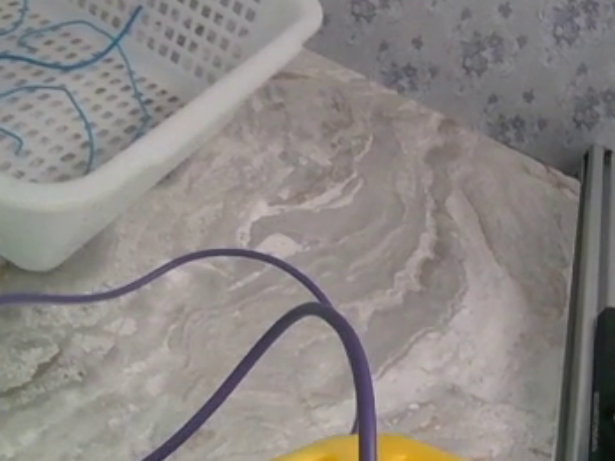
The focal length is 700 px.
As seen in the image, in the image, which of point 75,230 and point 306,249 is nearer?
point 75,230

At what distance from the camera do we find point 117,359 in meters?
0.362

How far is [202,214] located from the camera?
443 mm

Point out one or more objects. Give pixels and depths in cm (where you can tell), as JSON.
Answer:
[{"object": "blue cable", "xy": [29, 60]}, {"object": "white basket", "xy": [232, 90], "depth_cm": 36.1}, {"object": "thin purple cable", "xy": [205, 256]}]

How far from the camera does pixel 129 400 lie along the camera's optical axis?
349 millimetres

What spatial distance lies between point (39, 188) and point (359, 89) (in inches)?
13.91

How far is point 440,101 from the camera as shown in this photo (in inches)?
26.48

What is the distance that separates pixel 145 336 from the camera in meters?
0.375

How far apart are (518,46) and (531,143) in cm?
10.3

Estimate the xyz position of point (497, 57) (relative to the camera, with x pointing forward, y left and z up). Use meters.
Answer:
(0.623, -0.175, 0.159)

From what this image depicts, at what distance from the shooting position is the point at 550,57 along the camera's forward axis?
606 millimetres

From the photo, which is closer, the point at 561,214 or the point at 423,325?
the point at 423,325

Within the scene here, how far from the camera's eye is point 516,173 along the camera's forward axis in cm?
57.1

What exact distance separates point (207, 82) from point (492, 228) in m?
0.236

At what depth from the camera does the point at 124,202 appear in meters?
0.403

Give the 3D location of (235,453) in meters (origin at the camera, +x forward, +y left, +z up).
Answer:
(0.345, 0.035, -0.109)

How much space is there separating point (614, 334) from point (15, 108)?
421 millimetres
